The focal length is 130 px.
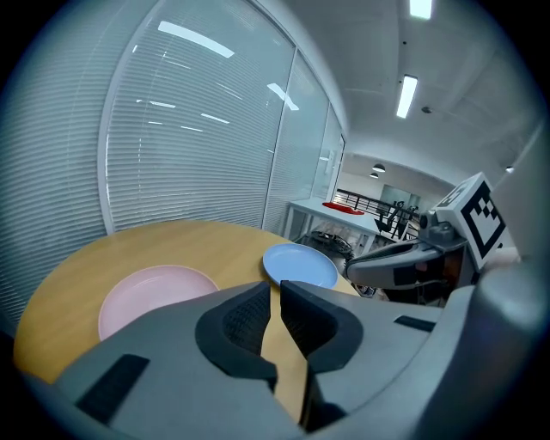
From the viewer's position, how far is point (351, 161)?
4230mm

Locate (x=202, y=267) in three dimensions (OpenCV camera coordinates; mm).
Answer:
(-226, 150, 354)

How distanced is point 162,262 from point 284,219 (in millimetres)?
1444

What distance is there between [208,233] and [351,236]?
3.400m

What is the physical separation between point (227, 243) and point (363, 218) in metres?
1.706

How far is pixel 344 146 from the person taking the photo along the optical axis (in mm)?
3451

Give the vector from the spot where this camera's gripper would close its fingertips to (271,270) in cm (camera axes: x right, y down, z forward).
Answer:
(-2.1, 11.1, 28.7)

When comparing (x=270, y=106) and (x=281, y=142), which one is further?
(x=281, y=142)

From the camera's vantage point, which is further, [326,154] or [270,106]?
[326,154]

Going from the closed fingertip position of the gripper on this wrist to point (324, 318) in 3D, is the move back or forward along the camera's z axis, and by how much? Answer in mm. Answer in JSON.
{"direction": "back", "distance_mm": 51}

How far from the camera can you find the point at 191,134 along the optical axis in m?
0.551

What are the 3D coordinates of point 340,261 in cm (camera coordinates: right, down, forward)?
(111.3, 74.1, 204.8)

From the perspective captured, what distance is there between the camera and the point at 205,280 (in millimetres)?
276

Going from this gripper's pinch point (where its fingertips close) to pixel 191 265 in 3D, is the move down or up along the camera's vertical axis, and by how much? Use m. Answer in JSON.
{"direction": "down", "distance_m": 0.092}

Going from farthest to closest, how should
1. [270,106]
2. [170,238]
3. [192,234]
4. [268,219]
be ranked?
1. [268,219]
2. [270,106]
3. [192,234]
4. [170,238]

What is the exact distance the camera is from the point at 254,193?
3.614 feet

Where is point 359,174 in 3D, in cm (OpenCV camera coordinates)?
(312.5, -168.2, 424.4)

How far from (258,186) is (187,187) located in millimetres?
585

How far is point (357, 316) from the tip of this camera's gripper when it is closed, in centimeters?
6.9

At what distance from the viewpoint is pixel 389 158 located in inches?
113.83

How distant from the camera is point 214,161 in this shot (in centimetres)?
72.3

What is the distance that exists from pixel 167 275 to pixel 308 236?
2545 mm

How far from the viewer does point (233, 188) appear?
0.906 m

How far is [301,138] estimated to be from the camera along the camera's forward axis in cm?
139.7

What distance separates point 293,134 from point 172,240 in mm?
1423

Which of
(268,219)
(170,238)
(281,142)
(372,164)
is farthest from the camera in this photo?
(372,164)
